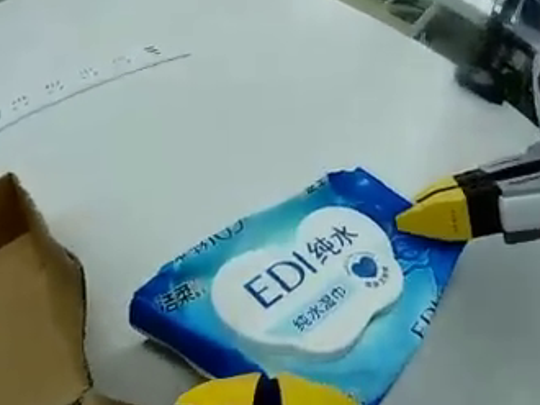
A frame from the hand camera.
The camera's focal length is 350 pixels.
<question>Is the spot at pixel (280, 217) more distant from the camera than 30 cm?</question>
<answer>no</answer>
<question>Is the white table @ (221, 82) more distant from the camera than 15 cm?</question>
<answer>yes</answer>
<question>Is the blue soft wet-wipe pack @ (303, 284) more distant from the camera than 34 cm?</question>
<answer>no</answer>
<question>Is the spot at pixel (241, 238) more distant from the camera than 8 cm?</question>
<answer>yes</answer>
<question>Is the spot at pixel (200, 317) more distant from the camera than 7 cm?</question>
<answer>yes</answer>
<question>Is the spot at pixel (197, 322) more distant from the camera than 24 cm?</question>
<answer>no</answer>
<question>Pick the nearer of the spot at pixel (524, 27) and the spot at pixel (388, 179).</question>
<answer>spot at pixel (388, 179)</answer>
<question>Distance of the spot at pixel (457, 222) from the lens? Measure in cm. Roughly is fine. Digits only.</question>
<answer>18</answer>
